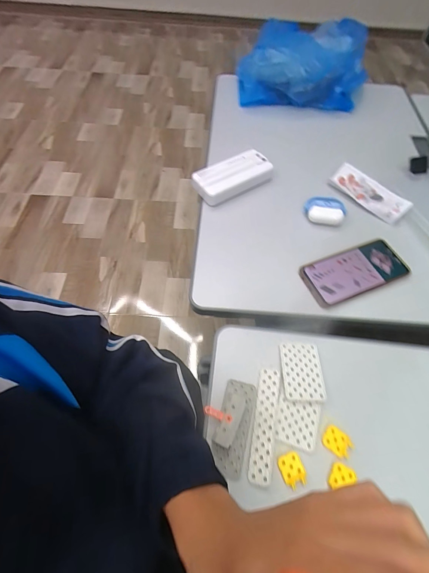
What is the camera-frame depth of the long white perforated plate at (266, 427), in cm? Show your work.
Edges: (269, 368), (258, 486)
True size across the line of sight ≈ 13.9 cm
Size in pixels = √((269 - 258)² + (486 - 368)²) = 119 px
Focal length ≈ 280 px
Depth = focal length × true size / size in pixels = 280 × 13.9 / 119 = 32.7 cm
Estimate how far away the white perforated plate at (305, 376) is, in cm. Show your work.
Edges: (298, 343), (307, 403)
True size across the line of sight ≈ 7.8 cm
Size in pixels = √((307 - 298)² + (403 - 343)²) = 61 px
Depth = focal length × true size / size in pixels = 280 × 7.8 / 61 = 35.8 cm
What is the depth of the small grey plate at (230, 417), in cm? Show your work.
Edges: (242, 395), (219, 446)
True size across the line of sight ≈ 6.2 cm
Size in pixels = √((242 - 219)² + (446 - 395)²) = 56 px
Depth = focal length × true size / size in pixels = 280 × 6.2 / 56 = 31.0 cm
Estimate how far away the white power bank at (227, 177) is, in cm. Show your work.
Edges: (198, 193), (269, 160)
True size across the line of sight ≈ 14.5 cm
Size in pixels = √((269 - 198)² + (193 - 160)²) = 78 px
Depth = focal length × true size / size in pixels = 280 × 14.5 / 78 = 52.1 cm
